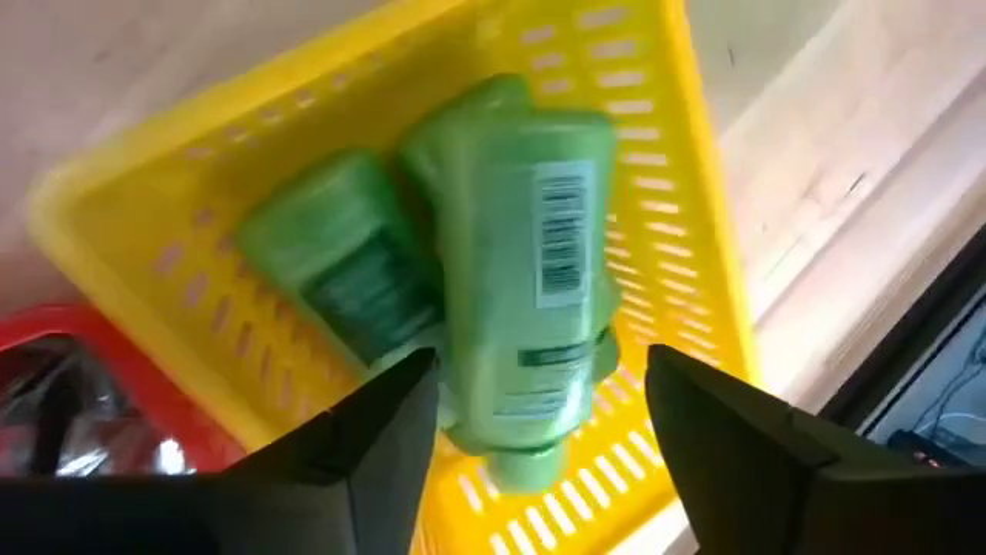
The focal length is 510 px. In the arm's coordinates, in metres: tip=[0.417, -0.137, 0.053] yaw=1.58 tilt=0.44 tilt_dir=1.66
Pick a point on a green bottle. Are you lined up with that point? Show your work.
Green bottle: at (327, 239)
Spot straight below the gripper: (542, 356)
Offset right in the picture ≈ -0.041 m
Offset up in the picture ≈ 0.026 m
Picture right, in the arm's axes = (cos(yaw), sin(yaw)) = (cos(1.58), sin(1.58)) = (-0.009, 1.000)
Picture up, in the arm's axes = (-sin(yaw), cos(yaw)) = (-1.000, -0.009)
Move = offset right · picture right + offset up · picture up = -0.041 · (-0.009, 1.000) + 0.026 · (-1.000, -0.009) = (-0.026, -0.041) m
Target = tip + move = (0.417, -0.137) + (-0.026, -0.041) = (0.391, -0.178) m
Length of the move = √((-0.026)² + (-0.041)²) = 0.049 m
Lined up (within 0.02 m)? 0.049 ≥ 0.02, so no
